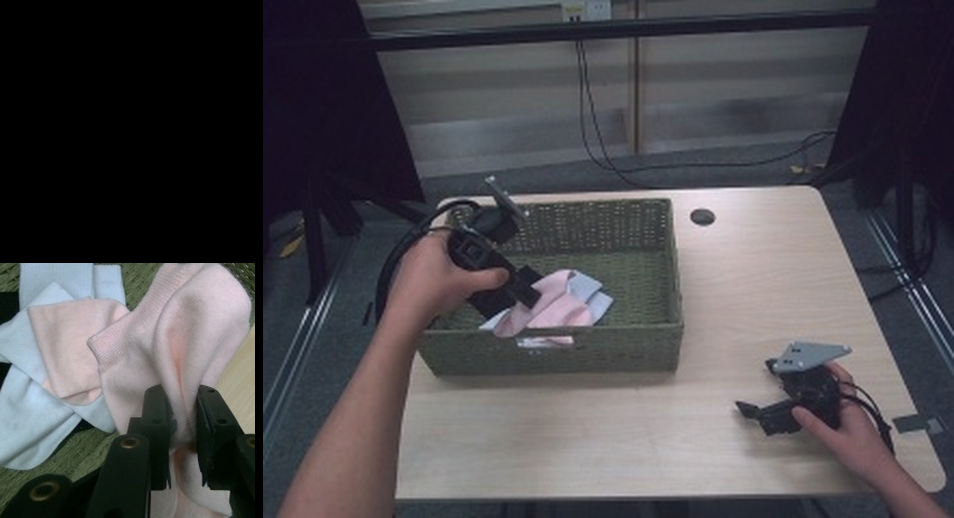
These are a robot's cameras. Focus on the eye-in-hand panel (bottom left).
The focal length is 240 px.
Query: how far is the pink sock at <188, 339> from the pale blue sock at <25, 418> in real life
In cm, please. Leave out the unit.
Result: 17.8
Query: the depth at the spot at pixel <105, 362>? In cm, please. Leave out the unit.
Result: 13.9
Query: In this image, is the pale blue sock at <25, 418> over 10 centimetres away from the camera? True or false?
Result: true
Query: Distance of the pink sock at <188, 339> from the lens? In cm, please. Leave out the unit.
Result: 9.6
